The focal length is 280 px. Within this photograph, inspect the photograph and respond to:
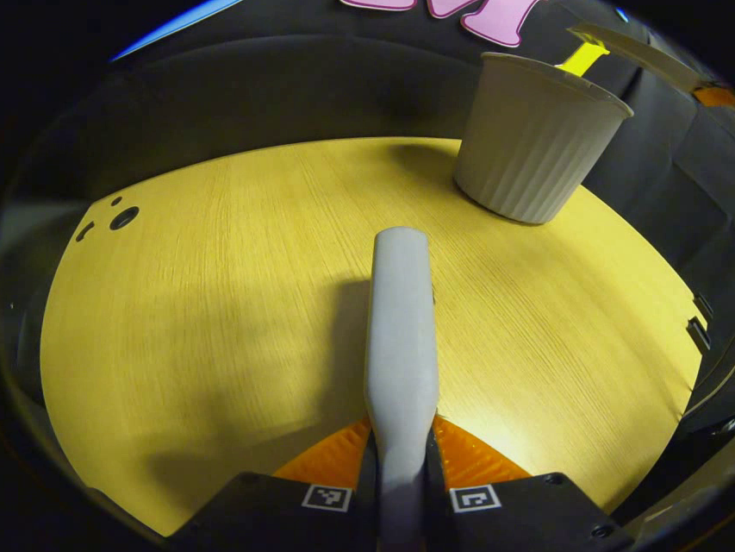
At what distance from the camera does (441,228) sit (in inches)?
12.10

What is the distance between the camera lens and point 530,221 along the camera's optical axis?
333mm

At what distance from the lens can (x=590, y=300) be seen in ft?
0.850

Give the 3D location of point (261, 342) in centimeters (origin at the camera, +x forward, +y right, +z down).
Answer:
(19.1, -8.1, 5.5)

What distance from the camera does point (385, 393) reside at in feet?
0.362

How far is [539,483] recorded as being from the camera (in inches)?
2.05

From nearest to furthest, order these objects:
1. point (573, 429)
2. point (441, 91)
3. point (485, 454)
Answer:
point (485, 454), point (573, 429), point (441, 91)

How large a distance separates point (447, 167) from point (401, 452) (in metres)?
0.461

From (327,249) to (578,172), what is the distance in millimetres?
323

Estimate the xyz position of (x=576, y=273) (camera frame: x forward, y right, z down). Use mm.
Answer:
(288, 275, -9)

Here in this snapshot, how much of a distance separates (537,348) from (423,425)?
6.70 inches

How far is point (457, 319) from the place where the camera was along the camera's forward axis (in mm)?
225

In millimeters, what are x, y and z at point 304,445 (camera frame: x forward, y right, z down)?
(143, -45, 121)

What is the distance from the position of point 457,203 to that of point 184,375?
37.6 centimetres

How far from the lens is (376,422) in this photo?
0.106 m

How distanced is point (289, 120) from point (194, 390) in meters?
0.421

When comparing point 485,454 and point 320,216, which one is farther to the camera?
point 320,216

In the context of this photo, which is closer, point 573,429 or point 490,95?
point 573,429

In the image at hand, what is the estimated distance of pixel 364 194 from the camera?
1.099ft

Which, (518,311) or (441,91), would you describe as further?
(441,91)

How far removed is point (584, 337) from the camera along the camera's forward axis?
0.724ft

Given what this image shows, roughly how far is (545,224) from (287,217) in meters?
0.369

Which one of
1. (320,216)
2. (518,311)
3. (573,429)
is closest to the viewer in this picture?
(573,429)
